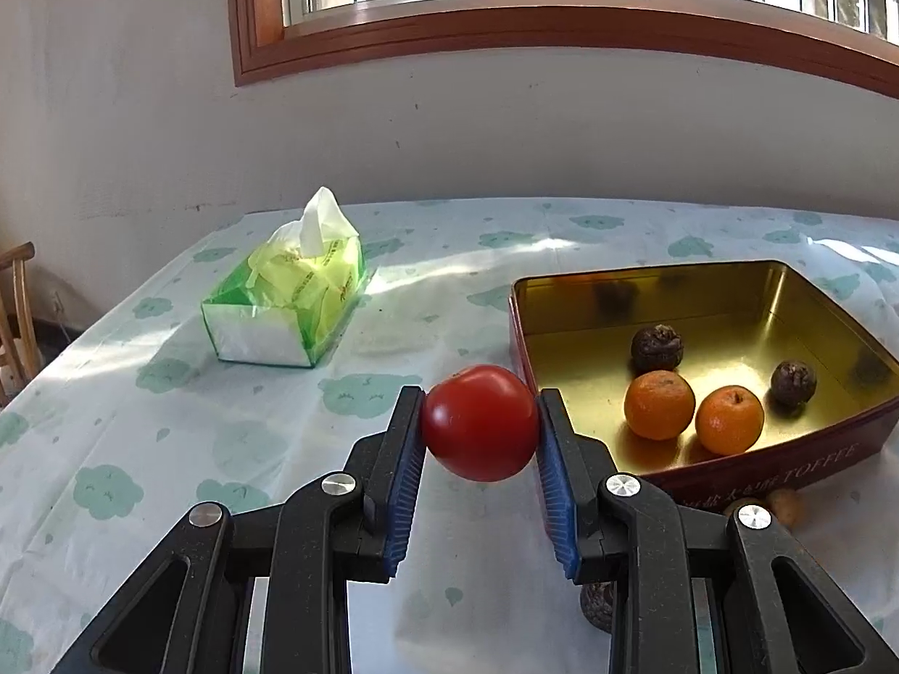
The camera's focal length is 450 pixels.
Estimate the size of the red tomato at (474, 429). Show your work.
Real span ≈ 2.9 cm
Endpoints: (432, 452), (533, 398)
Span in the image = √((533 - 432)² + (452 - 398)²) = 115 px
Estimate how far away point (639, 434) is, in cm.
22.8
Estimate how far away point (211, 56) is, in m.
0.696
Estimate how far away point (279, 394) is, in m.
0.281
